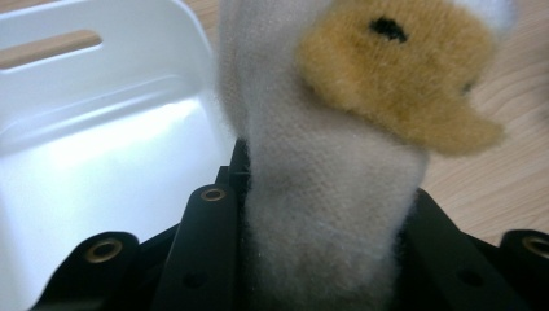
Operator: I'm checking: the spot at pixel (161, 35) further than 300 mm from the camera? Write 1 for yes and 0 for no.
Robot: 0
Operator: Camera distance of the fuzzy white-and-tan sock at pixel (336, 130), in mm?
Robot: ~59 mm.
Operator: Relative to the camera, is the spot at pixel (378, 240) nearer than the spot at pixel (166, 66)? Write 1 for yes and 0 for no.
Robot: 1
